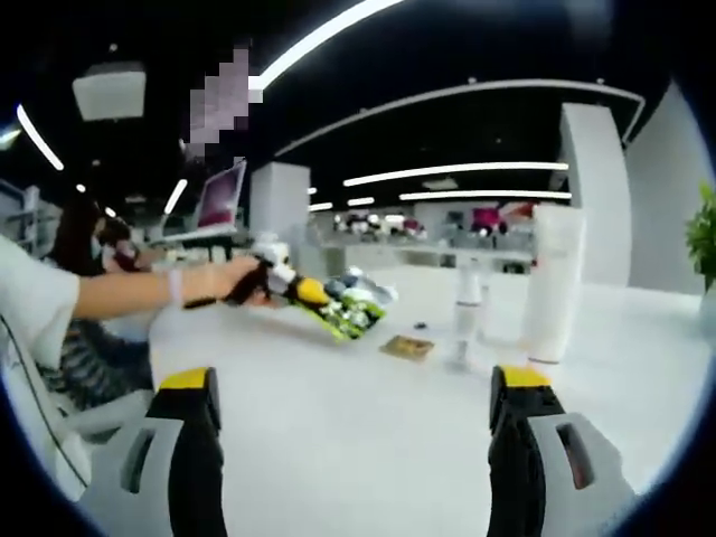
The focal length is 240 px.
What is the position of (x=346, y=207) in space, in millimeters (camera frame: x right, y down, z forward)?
(-236, -1425, 5597)

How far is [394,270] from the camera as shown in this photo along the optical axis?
3.415ft

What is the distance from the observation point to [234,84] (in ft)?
1.77

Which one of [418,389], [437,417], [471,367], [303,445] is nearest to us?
[303,445]

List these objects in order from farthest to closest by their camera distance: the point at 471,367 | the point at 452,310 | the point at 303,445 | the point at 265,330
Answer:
the point at 452,310 → the point at 265,330 → the point at 471,367 → the point at 303,445

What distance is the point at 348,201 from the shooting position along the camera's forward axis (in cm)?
556.8

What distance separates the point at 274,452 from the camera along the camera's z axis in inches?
5.09

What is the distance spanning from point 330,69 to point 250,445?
10.182 feet

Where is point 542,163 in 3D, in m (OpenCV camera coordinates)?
(3.560, -1.973, 3.195)

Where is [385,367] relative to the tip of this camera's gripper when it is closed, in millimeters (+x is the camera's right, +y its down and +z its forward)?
(24, 65, 138)

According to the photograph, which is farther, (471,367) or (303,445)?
(471,367)

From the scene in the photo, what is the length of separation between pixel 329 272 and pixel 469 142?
11.045 feet

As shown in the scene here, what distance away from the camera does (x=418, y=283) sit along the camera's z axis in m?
0.76

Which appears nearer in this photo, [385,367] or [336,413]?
[336,413]

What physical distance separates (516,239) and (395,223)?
2.78 m

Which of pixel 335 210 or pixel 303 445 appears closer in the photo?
pixel 303 445

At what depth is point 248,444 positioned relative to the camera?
0.13 metres

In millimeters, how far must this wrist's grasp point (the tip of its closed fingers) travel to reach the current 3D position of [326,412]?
103

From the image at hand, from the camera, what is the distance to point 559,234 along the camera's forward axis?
0.527 feet

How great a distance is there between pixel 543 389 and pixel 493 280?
2.705 ft

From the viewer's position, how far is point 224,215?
0.72 metres

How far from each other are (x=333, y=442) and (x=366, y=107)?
343.6 centimetres

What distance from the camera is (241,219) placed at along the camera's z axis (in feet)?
16.29

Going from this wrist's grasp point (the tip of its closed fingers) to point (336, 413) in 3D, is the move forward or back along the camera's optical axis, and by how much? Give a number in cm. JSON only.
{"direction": "forward", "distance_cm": 5.7}

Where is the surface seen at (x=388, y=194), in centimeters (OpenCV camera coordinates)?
(76.8, -171.3, 539.4)

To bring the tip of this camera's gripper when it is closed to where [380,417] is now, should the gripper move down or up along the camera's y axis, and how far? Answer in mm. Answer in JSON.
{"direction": "down", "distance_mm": 76}

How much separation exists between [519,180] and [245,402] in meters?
5.67
